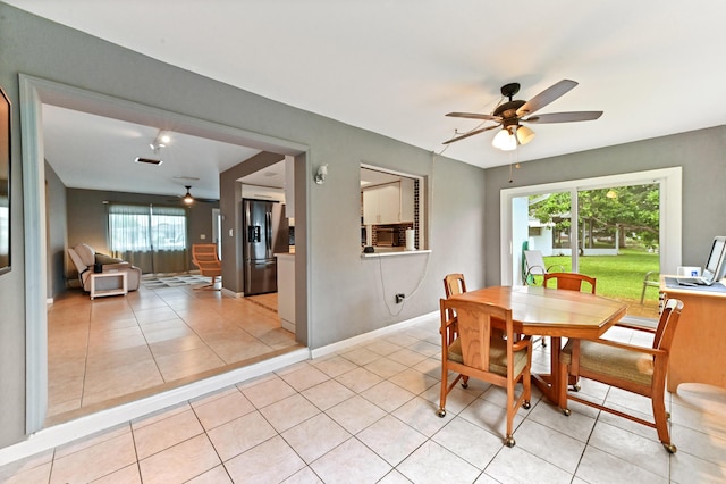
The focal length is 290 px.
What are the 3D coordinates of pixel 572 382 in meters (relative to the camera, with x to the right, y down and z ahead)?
(1.70, 1.14, 2.32)

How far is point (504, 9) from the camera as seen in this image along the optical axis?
5.23 feet

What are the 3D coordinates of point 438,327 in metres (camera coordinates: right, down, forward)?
(1.02, 1.16, 3.86)

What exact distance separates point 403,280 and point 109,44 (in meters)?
3.49

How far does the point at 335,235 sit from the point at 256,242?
308cm

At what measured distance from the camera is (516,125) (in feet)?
7.68

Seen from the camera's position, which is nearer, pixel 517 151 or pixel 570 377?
pixel 570 377

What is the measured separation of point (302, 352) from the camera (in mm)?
2871

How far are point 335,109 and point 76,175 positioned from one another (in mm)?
6678

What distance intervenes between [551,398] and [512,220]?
3.62 metres

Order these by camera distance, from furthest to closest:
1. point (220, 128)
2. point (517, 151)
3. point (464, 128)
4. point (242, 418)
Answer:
point (517, 151)
point (464, 128)
point (220, 128)
point (242, 418)

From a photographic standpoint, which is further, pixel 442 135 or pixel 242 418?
pixel 442 135

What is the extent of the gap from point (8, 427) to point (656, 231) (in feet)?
20.6

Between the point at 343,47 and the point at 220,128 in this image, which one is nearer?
the point at 343,47

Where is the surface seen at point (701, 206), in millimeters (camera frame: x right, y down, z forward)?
(3982, -420, 3357)

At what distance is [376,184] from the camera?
213 inches

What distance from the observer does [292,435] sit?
70.3 inches

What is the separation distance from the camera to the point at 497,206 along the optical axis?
522 centimetres

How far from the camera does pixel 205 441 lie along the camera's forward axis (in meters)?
1.74

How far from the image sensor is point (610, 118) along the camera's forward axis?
10.1ft

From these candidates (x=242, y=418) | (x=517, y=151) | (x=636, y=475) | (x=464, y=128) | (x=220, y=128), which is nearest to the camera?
(x=636, y=475)

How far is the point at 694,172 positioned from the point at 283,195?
6.52 m

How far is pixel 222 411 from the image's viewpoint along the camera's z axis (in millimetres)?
2037
